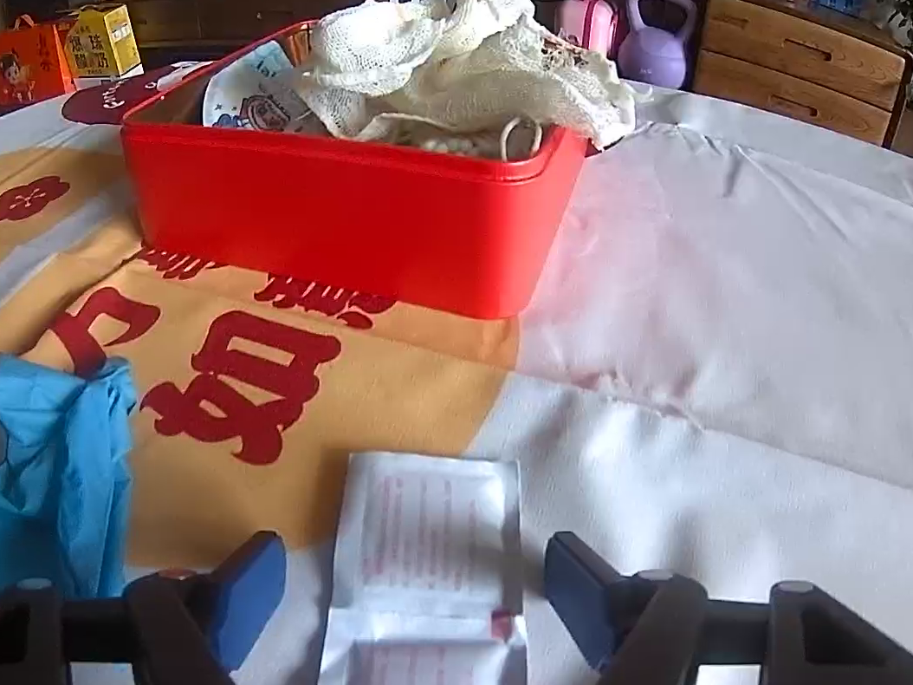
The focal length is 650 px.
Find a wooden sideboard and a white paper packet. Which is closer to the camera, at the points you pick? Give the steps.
Wooden sideboard: at (797, 50), depth ≈ 110.2 cm
White paper packet: at (434, 559), depth ≈ 16.1 cm
Comparison: 16.1 < 110.2
Closer to the camera: white paper packet
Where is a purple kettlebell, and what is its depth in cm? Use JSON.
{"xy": [662, 34], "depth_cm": 124.9}
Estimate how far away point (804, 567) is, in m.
0.15
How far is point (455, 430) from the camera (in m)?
0.19
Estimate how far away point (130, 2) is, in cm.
161.4
